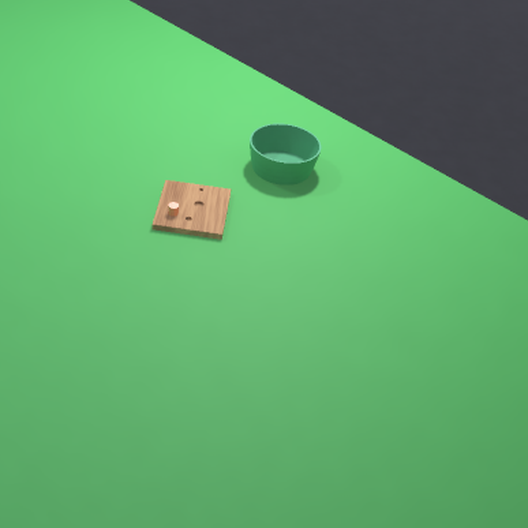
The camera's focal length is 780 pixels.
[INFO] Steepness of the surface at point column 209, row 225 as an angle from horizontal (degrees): 2
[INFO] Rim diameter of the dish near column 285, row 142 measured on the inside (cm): 10.1
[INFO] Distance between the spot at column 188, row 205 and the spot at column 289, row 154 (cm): 21.7
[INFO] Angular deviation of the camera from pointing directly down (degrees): 49
